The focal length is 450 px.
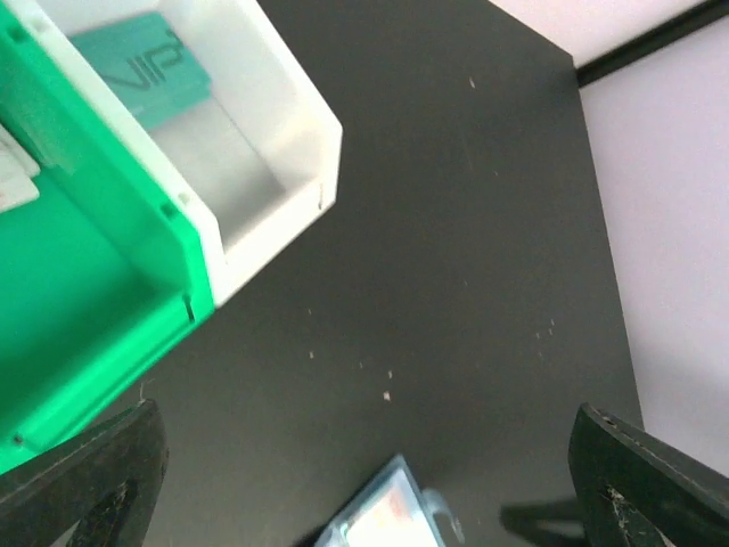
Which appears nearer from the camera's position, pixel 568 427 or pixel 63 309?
pixel 63 309

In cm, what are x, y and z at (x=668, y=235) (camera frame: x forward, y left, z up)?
(69.9, -47.9, 6.6)

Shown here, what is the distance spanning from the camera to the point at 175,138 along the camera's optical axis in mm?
290

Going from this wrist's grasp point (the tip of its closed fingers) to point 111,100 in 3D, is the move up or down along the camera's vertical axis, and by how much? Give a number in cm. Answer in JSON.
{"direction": "up", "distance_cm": 11.2}

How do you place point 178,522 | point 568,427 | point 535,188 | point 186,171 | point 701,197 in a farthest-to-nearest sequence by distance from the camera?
point 701,197
point 535,188
point 568,427
point 186,171
point 178,522

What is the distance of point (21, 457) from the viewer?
181mm

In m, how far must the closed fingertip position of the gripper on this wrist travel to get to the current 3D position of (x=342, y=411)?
0.253

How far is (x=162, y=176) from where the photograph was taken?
20.5cm

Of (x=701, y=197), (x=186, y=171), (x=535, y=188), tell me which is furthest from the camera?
(x=701, y=197)

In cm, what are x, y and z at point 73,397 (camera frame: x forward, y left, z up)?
(19.9, 13.2, -5.4)

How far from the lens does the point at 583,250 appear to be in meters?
0.639

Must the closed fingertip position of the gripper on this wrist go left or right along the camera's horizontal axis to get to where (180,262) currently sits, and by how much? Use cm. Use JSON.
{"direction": "left", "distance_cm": 9.2}

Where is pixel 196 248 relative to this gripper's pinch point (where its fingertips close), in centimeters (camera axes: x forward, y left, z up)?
(11.8, 8.2, 4.7)

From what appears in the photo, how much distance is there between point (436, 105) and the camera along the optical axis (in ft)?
1.579

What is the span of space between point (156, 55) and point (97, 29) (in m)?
0.035

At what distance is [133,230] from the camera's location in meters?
0.230

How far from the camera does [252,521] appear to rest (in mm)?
282

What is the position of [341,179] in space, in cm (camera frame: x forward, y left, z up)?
(37.8, 2.1, 8.3)

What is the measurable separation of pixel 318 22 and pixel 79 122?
27.2cm

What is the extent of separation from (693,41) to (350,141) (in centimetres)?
63.2

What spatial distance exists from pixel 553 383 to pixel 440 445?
0.673 ft

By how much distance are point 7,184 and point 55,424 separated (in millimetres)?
126

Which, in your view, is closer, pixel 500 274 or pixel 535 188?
pixel 500 274

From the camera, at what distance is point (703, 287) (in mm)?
664

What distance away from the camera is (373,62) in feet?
1.409

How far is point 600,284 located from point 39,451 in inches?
26.72

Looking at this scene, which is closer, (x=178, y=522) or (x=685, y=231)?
(x=178, y=522)
